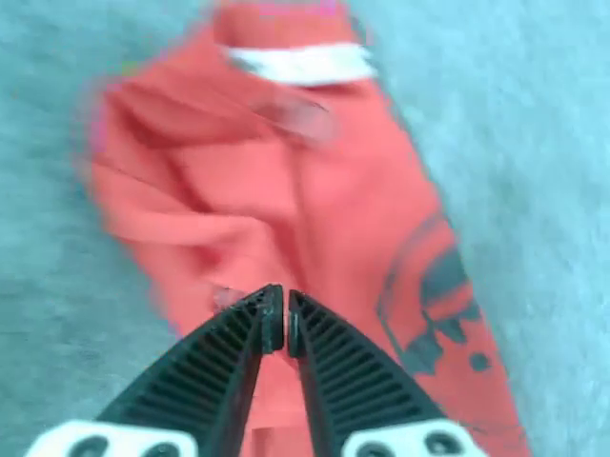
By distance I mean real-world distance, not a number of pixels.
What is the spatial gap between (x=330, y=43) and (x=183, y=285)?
0.401 ft

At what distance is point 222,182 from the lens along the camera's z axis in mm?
187

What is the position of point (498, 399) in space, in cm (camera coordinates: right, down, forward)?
(9.9, 9.2, 23.2)

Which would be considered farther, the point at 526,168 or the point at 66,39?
the point at 526,168

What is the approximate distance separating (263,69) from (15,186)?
0.11m

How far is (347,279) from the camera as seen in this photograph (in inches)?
8.06

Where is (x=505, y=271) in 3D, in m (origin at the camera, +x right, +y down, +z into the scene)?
(0.095, 0.021, 0.214)

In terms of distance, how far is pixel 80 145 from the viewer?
177mm

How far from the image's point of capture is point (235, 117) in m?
0.18

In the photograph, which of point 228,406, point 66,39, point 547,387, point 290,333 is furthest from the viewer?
point 547,387

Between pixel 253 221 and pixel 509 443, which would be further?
pixel 509 443

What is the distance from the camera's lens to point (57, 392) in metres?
0.20

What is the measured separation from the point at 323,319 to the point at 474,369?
0.479 feet

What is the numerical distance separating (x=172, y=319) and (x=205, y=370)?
11.5cm

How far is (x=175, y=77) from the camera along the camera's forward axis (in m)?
0.17

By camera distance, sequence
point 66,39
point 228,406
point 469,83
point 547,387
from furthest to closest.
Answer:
point 547,387 → point 469,83 → point 66,39 → point 228,406

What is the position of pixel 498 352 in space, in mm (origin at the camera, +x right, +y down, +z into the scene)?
(96, 65, 225)

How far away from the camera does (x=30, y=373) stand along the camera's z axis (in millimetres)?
199

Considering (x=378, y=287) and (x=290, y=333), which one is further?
(x=378, y=287)

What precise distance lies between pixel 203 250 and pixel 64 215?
6.0 centimetres

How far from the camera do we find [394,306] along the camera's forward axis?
21.1 centimetres

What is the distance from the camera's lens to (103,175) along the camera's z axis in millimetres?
179

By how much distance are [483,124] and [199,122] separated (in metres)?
0.12
